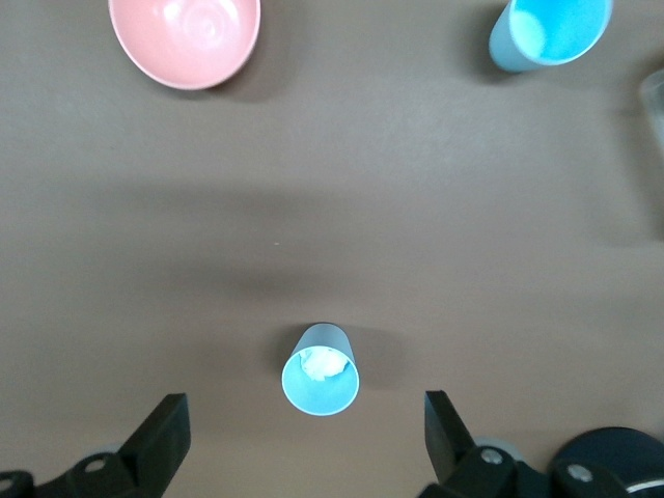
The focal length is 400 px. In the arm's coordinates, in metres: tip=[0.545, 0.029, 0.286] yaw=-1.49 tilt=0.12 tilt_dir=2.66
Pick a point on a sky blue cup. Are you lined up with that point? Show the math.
Sky blue cup: pixel (537, 33)
Going straight down, the gripper lands at: (338, 248)
Offset right in the image ≈ 0.194 m
Offset up in the image ≈ 0.214 m
Image right, in the arm's axes = (cos(yaw), sin(yaw)) = (cos(-1.49), sin(-1.49)) = (0.081, -0.997)
Image up, in the arm's axes = (-sin(yaw), cos(yaw)) = (0.997, 0.081)
Move = offset right × image right + offset up × image up = 0.194 × (0.081, -0.997) + 0.214 × (0.997, 0.081) = (0.229, -0.176) m
Goal = tip + move = (0.545, 0.029) + (0.229, -0.176) = (0.774, -0.147) m
Length of the move = √(0.229² + (-0.176)²) = 0.289 m
Lined up (within 0.02 m)? 0.289 ≥ 0.02, so no
